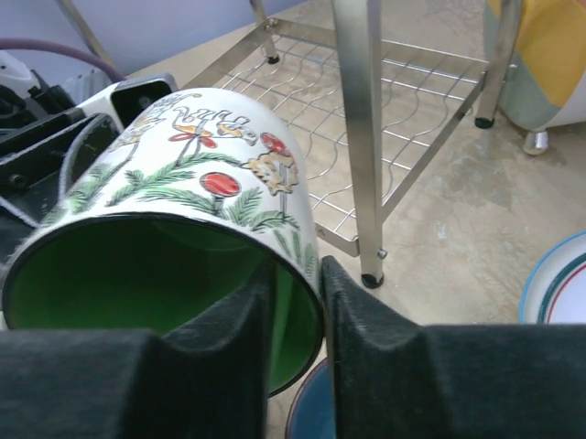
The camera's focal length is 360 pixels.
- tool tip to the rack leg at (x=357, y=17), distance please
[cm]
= 10.9
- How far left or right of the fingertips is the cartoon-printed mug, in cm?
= left by 2.9
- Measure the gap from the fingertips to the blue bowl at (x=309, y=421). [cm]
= 18.3
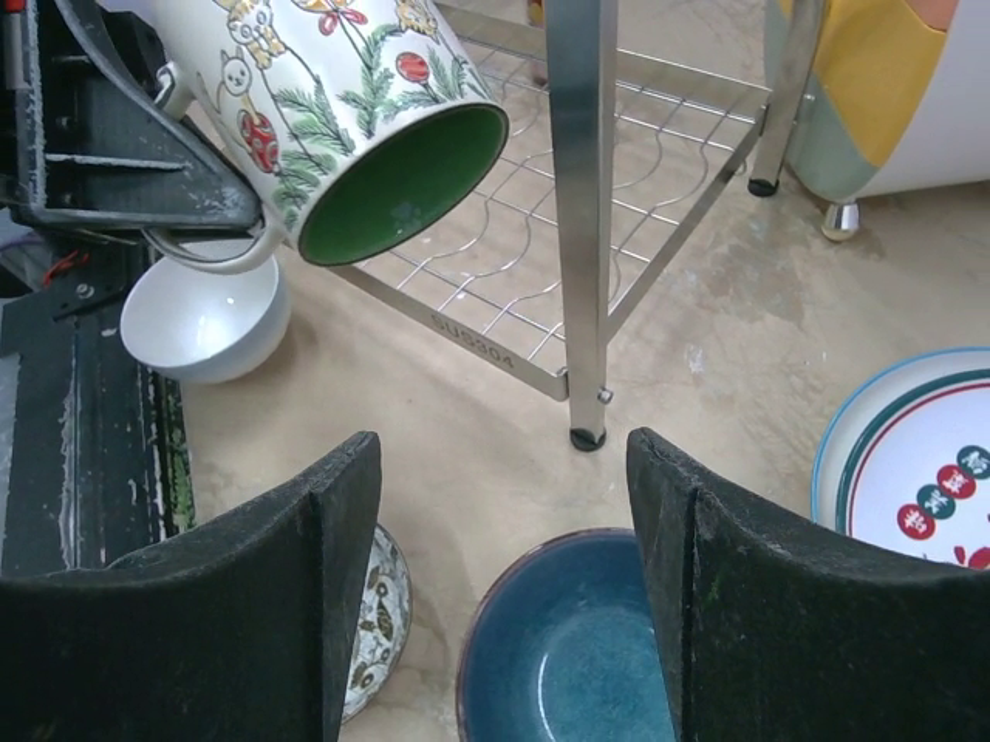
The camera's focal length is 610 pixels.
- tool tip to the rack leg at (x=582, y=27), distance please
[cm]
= 11.8
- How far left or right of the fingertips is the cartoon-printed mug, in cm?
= left by 4.8
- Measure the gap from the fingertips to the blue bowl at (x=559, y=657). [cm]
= 22.0
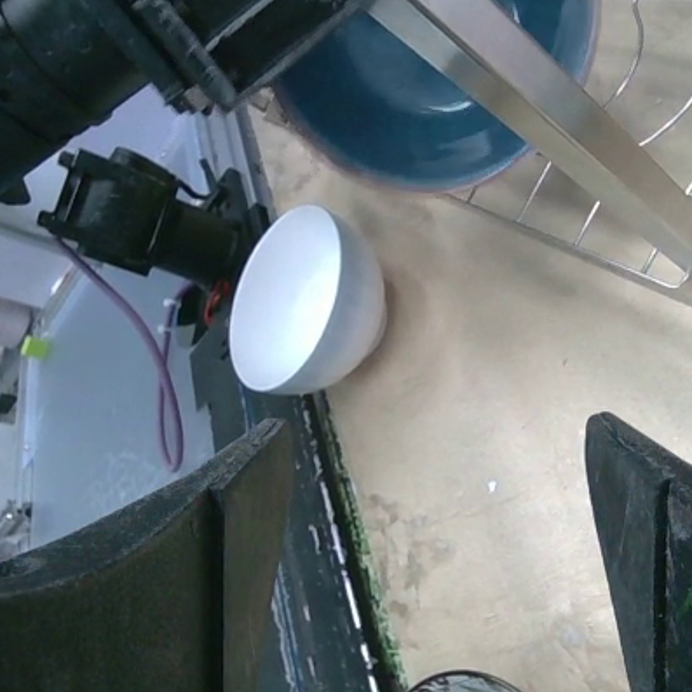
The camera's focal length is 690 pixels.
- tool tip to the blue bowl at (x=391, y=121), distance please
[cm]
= 19.0
